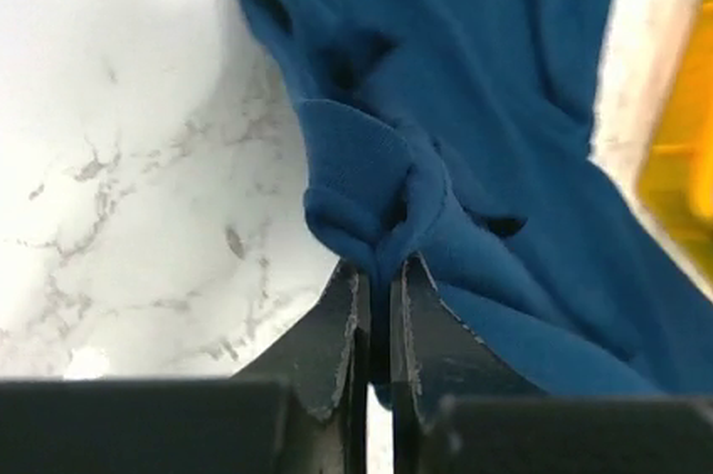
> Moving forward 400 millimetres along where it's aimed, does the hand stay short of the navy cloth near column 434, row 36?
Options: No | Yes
No
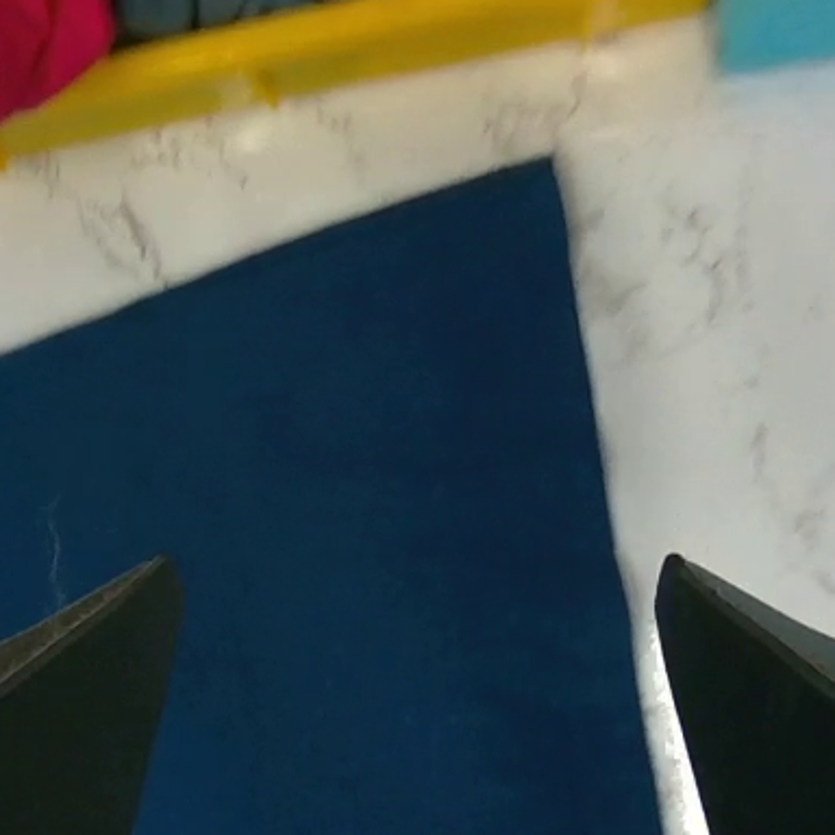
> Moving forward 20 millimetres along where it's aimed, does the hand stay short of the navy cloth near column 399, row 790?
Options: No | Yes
Yes
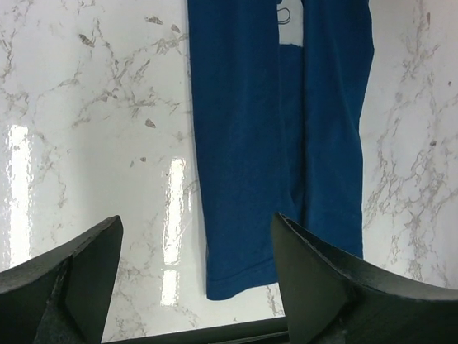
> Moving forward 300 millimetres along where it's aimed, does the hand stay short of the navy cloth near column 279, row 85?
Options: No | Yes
No
